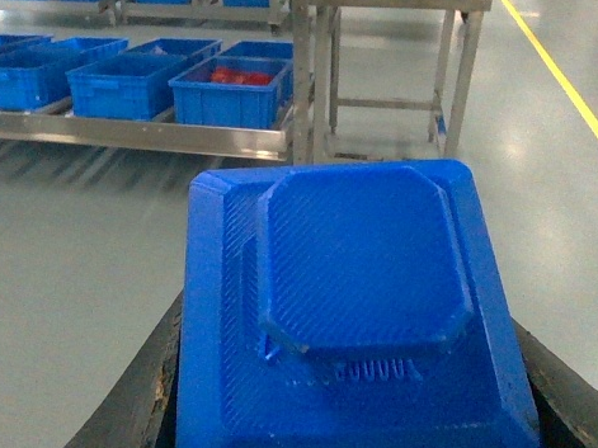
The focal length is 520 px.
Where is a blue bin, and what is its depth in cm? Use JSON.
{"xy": [353, 350], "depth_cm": 6.2}
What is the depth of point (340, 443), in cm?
6.2
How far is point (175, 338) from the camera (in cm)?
7.4
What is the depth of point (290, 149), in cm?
184.1
